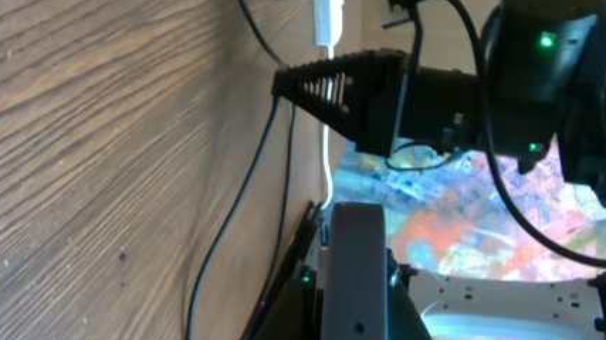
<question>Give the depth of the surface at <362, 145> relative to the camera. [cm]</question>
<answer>32.7cm</answer>
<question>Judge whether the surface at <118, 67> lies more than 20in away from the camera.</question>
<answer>nope</answer>
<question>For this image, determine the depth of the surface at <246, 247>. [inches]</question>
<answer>18.8in</answer>
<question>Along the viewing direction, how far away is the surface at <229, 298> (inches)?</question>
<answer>17.7in</answer>
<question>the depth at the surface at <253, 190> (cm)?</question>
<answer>47.1cm</answer>
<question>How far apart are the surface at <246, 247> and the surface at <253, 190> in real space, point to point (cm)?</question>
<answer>5.8cm</answer>
